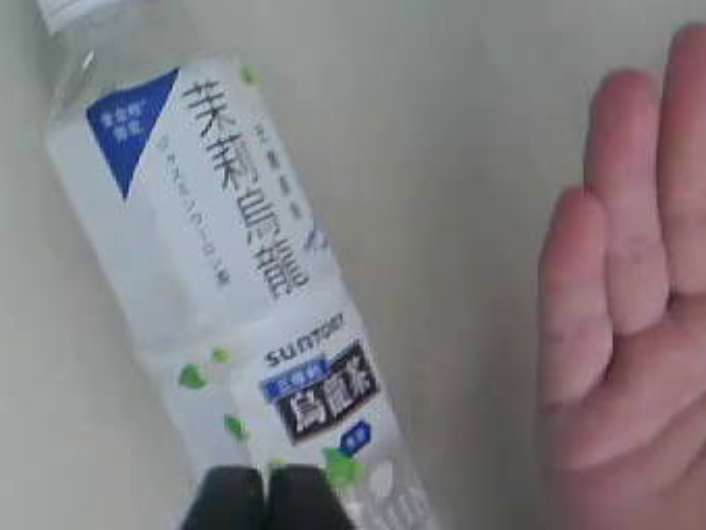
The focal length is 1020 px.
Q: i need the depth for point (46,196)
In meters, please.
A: Roughly 0.316 meters.
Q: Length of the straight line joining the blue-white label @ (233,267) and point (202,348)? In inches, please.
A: 0.9 inches
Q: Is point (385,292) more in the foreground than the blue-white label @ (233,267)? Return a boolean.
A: false
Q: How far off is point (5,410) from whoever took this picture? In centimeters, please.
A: It's 31.8 centimeters away.
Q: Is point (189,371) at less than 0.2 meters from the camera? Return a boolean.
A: false
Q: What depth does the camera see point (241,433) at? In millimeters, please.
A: The camera is 271 millimeters from point (241,433).
